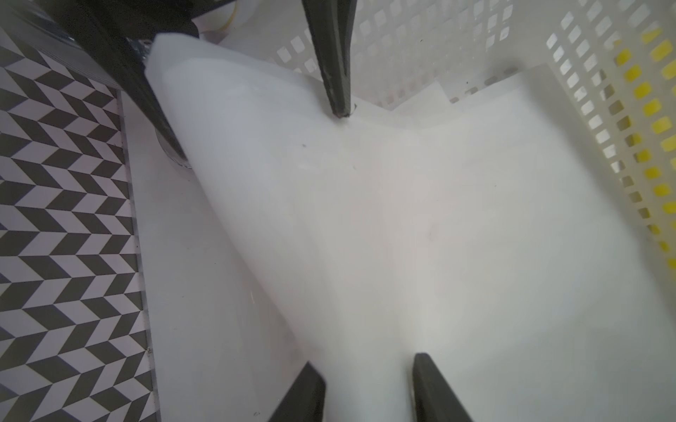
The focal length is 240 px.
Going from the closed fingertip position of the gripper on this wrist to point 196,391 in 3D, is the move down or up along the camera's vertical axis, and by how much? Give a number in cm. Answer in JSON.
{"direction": "down", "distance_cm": 16.0}

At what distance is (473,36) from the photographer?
202mm

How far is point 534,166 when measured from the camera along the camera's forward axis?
0.17 metres

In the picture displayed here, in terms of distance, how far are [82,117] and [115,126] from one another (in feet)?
0.12

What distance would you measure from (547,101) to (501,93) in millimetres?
33

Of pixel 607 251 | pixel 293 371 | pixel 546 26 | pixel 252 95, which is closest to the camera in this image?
pixel 252 95

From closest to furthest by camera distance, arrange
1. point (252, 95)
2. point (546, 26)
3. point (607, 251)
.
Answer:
point (252, 95), point (607, 251), point (546, 26)

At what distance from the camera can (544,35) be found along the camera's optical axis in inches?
7.44

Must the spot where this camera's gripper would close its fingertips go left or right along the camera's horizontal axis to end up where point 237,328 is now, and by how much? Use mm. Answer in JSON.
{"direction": "left", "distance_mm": 135}

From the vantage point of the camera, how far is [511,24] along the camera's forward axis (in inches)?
7.71

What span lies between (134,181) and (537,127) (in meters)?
0.51

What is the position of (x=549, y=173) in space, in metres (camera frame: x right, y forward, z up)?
(0.139, 0.164, 0.030)

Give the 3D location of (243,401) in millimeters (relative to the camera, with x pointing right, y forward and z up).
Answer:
(-124, 277, -201)

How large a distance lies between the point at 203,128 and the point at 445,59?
212 mm

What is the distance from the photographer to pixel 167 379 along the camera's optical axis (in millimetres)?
320

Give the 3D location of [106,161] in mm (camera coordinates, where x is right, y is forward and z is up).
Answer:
(-373, 362, 82)

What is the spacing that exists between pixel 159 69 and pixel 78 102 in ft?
1.49

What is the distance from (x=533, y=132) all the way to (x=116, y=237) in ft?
1.68

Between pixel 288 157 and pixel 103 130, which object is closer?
pixel 288 157

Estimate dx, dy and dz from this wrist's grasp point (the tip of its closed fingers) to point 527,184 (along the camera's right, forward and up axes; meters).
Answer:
(0.123, 0.068, 0.073)

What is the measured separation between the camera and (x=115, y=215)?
1.152 feet

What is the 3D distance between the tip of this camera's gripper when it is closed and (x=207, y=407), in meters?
0.32

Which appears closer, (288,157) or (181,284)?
(288,157)

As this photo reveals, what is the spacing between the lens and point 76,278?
300 millimetres

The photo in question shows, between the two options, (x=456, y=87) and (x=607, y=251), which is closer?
(x=607, y=251)

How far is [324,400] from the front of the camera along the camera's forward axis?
80 millimetres

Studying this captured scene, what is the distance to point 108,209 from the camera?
0.35m
